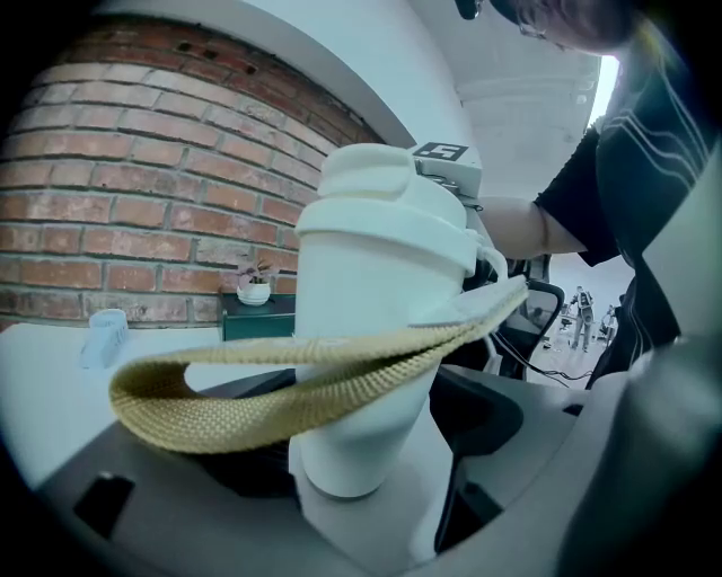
Measure the straight-line distance from point 352,129 to the white bottle near 367,282.
Answer: 64.7 centimetres.
Compared with point 352,129, is the white bottle near 367,282 farther from the camera? (yes/no)
Answer: No.
Looking at this photo, what's the depth of point 300,165?
Answer: 36.1 centimetres.
point 257,202 or point 314,263 nearer to camera
Answer: Point 314,263.
In terms of distance from the camera, does point 366,383 exceed point 325,149? (yes/no)
Answer: No.
